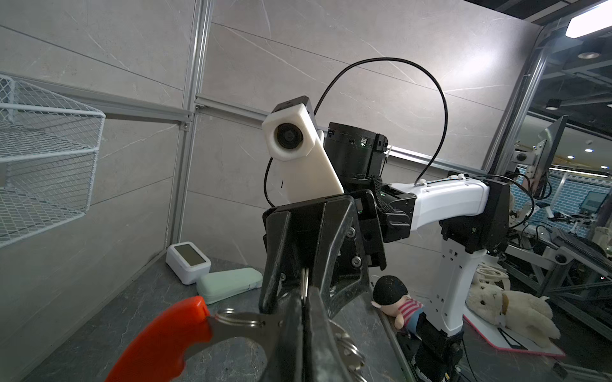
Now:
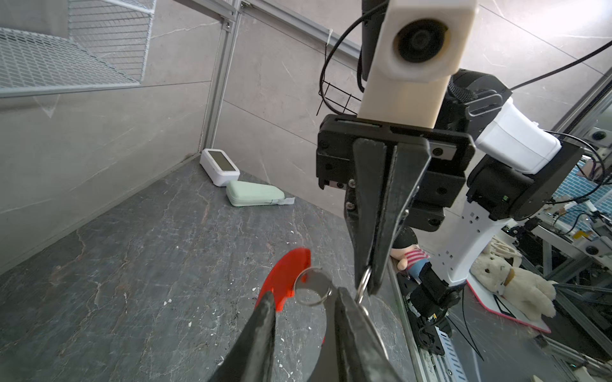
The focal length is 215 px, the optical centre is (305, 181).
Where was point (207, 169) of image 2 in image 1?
[173, 268]
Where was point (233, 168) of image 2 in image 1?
[203, 259]
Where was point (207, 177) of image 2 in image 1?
[174, 277]
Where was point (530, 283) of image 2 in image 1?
[525, 305]
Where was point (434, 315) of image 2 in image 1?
[446, 376]
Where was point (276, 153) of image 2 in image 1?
[248, 231]
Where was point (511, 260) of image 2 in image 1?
[501, 283]
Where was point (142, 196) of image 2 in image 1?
[95, 324]
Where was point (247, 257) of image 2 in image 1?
[226, 368]
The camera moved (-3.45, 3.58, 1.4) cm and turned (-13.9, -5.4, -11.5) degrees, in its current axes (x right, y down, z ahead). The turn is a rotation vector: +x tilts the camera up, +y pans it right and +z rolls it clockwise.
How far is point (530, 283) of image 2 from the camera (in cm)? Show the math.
Same point in image 1: (525, 305)
Lens distortion: small, but non-square pixels can throw off triangulation
Depth ≈ 74.6 cm
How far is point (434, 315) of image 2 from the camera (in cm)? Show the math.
Same point in image 1: (446, 376)
Lens distortion: small, but non-square pixels can throw off triangulation
Depth ≈ 53.6 cm
